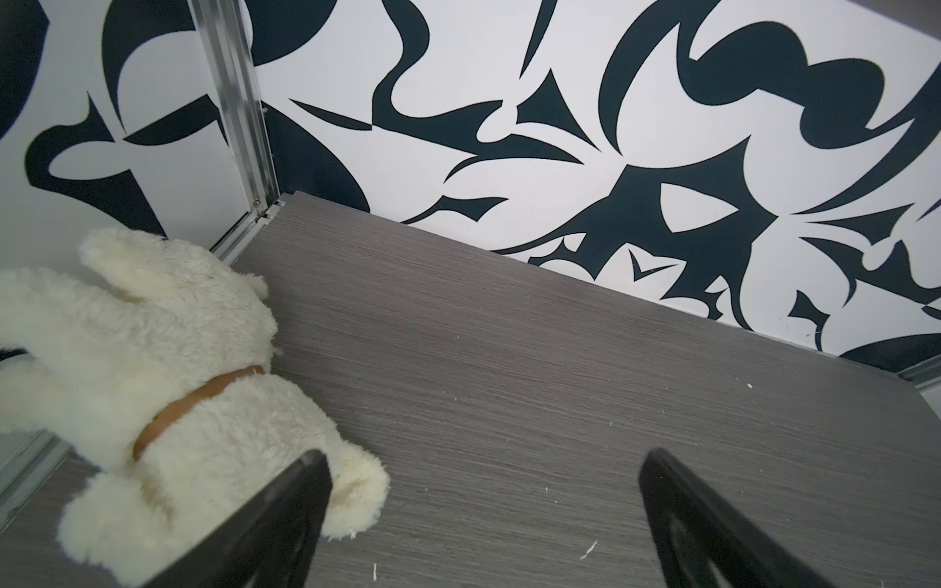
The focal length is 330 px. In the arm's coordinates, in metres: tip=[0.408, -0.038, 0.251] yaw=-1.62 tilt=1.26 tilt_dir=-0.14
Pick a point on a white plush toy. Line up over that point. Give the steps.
White plush toy: pixel (125, 348)
Going straight down, the gripper lands at: (397, 571)
Error right in the picture ≈ -0.191 m
Error up in the picture ≈ 0.085 m
Picture right, in the arm's axes = (cos(yaw), sin(yaw)) = (cos(-1.62), sin(-1.62)) = (-0.049, -0.999)
Picture up, in the arm's axes = (-sin(yaw), cos(yaw)) = (0.999, -0.049)
Move = error right × picture right + error up × picture up = -0.191 × (-0.049, -0.999) + 0.085 × (0.999, -0.049) = (0.094, 0.187) m
New position = tip + move = (0.408, -0.038) + (0.094, 0.187) = (0.502, 0.149) m
Distance to move = √(0.094² + 0.187²) = 0.209 m
Lined up before the move (within 0.02 m)? 0.209 ≥ 0.02, so no
